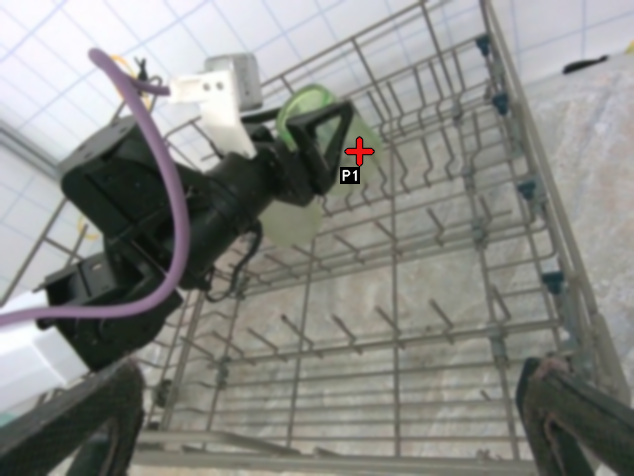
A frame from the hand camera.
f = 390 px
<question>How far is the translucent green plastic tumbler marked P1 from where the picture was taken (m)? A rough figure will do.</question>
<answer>0.37</answer>
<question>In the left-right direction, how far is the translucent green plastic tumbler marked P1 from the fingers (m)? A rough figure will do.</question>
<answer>0.03 right</answer>
